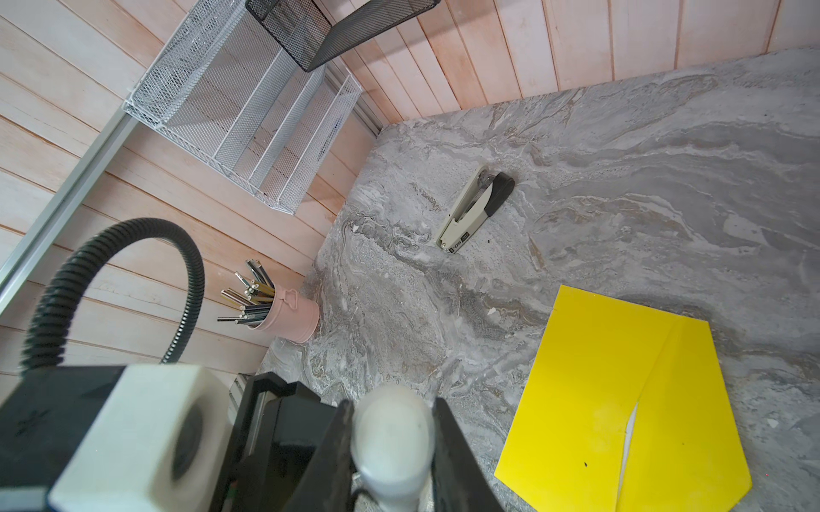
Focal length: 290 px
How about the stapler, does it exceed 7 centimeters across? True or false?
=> false
